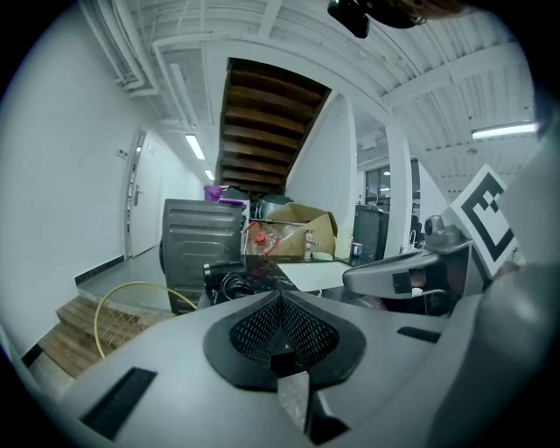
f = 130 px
measured distance the surface at (203,303) to the hair dryer at (225,278)	0.3ft.
the surface at (193,191) camera distance	14.0ft.
distance to the surface at (376,136) minus distance to the surface at (203,303)	5.6ft.
real distance the surface at (320,118) to the surface at (193,191)	15.1ft.
